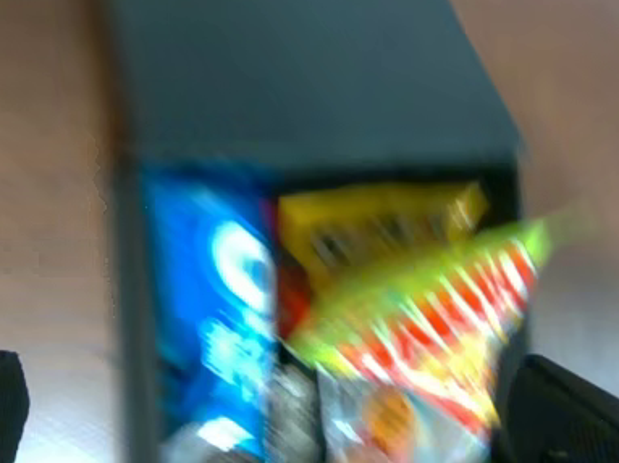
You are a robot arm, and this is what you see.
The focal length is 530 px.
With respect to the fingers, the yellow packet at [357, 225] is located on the right.
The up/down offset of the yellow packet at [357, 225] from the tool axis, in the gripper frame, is 0.061 meters down.
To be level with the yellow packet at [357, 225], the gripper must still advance 0.167 meters.
